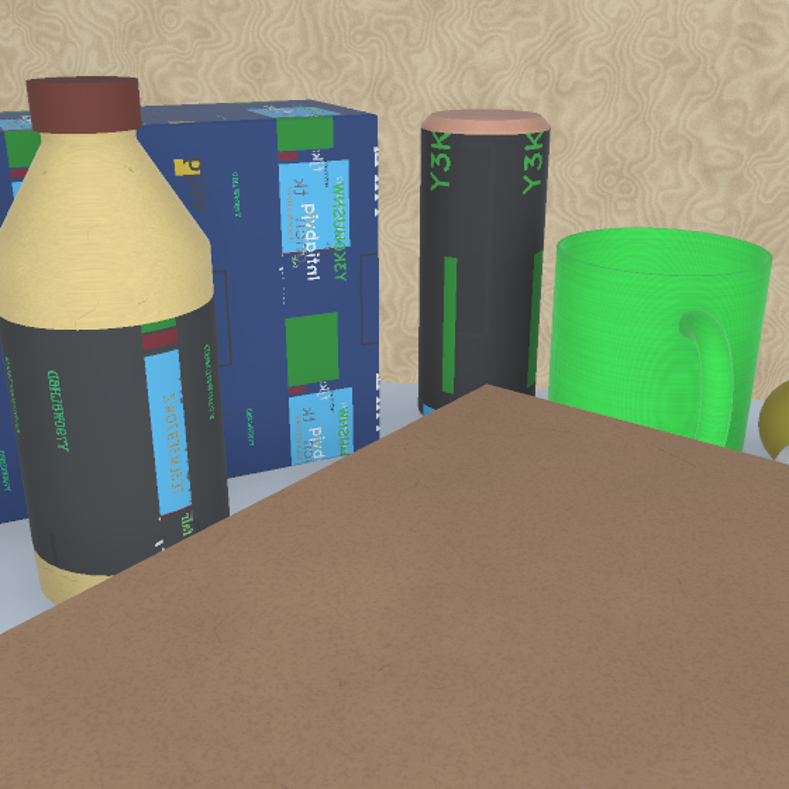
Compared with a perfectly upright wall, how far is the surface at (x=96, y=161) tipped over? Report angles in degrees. 31°
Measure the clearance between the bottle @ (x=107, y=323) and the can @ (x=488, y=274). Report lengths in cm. 11.9cm
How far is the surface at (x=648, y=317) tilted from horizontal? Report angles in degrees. 90°
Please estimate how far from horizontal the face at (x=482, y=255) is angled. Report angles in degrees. 90°
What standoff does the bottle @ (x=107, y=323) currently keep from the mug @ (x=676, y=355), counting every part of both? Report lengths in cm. 13.5cm
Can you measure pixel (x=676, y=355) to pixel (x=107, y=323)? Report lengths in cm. 19.7cm
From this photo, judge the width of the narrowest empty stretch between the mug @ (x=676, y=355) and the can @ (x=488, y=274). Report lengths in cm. 1.2cm
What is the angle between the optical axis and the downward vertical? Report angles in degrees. 68°
